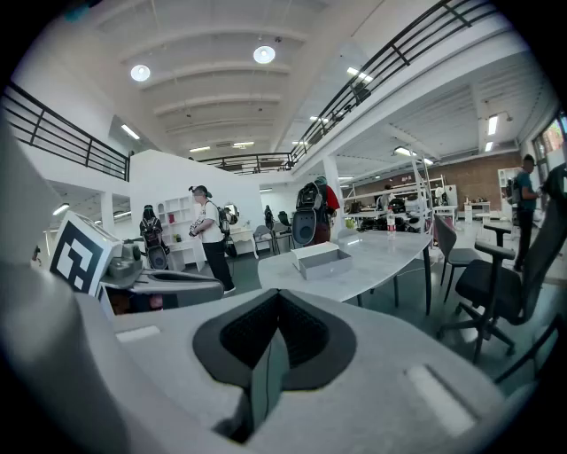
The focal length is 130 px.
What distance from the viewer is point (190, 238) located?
126.97 inches

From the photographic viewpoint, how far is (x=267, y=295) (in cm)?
9.4

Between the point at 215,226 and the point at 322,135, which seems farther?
the point at 322,135

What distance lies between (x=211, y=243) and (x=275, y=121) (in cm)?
658.8

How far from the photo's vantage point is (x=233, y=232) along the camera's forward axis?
328.8 centimetres

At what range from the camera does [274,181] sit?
514.1 cm

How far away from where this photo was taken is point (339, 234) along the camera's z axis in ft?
4.078

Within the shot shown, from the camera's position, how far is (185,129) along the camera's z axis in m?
4.716

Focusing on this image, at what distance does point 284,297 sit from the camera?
92 millimetres

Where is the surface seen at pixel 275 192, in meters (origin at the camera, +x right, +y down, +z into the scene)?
(-0.251, -1.368, 5.678)

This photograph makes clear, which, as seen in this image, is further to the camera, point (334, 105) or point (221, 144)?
point (221, 144)

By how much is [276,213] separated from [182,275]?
18.360 ft

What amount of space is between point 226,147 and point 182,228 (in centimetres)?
556.2

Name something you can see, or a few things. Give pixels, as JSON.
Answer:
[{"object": "box", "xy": [324, 261]}]

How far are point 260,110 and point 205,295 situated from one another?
22.424 ft

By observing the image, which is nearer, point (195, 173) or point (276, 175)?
point (195, 173)

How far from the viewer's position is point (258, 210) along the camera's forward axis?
148.64 inches

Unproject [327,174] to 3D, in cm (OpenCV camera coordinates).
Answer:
(123.9, -134.6, 335.5)
